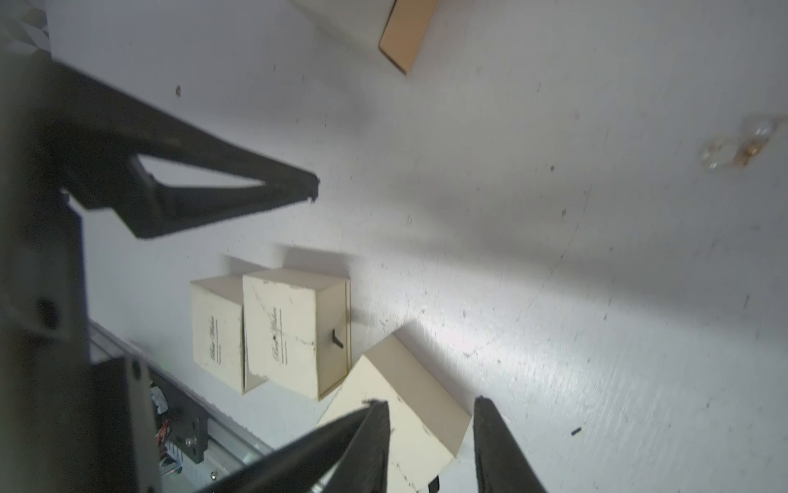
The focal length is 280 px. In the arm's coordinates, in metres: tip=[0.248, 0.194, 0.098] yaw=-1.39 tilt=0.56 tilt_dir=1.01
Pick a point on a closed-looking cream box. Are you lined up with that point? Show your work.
Closed-looking cream box: at (296, 303)
Where the gripper would land: (468, 327)
Error right in the image ~ -0.109 m
Error up in the image ~ 0.008 m
Image right, in the arm's axes = (cos(yaw), sin(yaw)) = (cos(-1.39), sin(-1.39)) = (0.180, -0.984)
Image up, in the arm's axes = (-sin(yaw), cos(yaw)) = (0.984, 0.180)
Move = error right * image right + error up * image up = -0.109 * (0.180, -0.984) + 0.008 * (0.984, 0.180) = (-0.012, 0.109) m
Target = tip + move = (0.248, 0.194) + (-0.012, 0.109) = (0.236, 0.303) m
Distance to move = sqrt((-0.012)**2 + 0.109**2) = 0.110 m
Lined up (within 0.02 m)? 0.110 >= 0.02, so no
